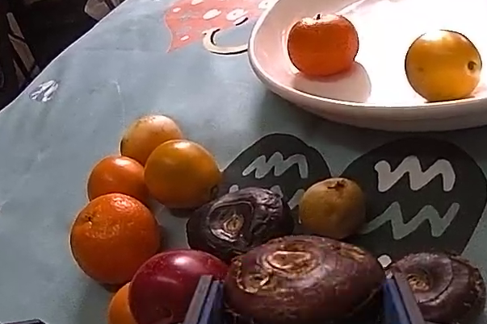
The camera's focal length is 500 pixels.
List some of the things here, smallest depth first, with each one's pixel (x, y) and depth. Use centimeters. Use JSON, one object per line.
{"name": "small yellow fruit", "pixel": [335, 208], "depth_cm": 20.6}
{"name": "small yellow fruit", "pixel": [443, 65], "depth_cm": 22.9}
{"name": "small yellow fruit", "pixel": [179, 173], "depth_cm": 24.9}
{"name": "small yellow fruit", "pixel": [146, 133], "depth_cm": 28.3}

